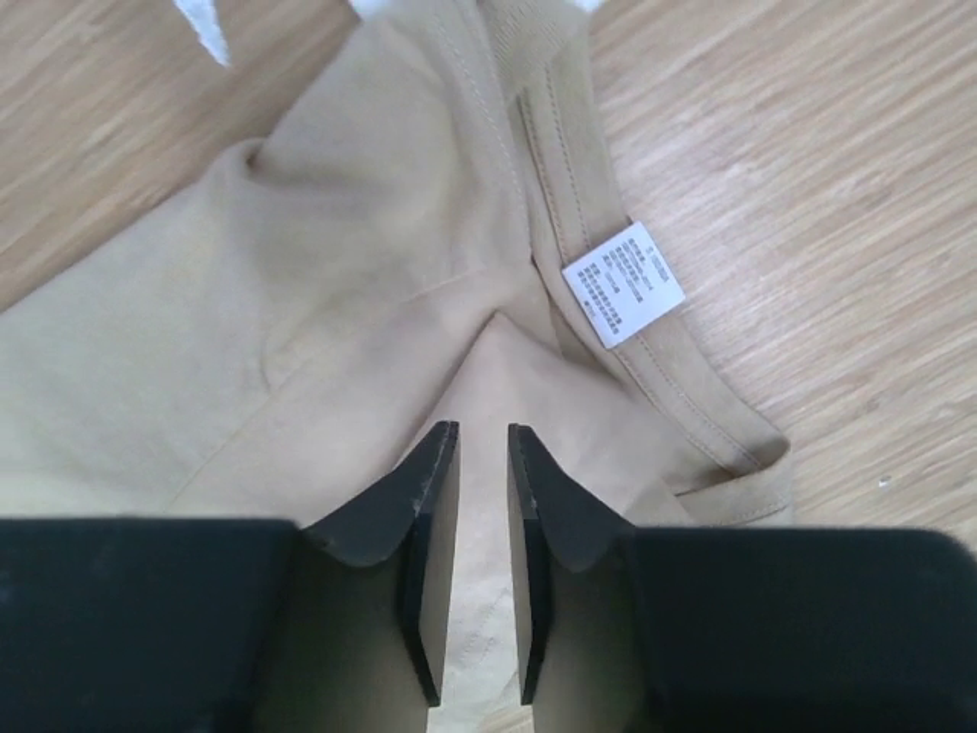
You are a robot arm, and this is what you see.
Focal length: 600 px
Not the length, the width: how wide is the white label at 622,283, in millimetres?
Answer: 31 millimetres.
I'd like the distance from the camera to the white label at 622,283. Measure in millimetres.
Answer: 197 millimetres.
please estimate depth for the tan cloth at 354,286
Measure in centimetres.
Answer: 20.5 centimetres.
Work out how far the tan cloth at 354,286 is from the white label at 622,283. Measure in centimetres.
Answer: 9.0 centimetres.
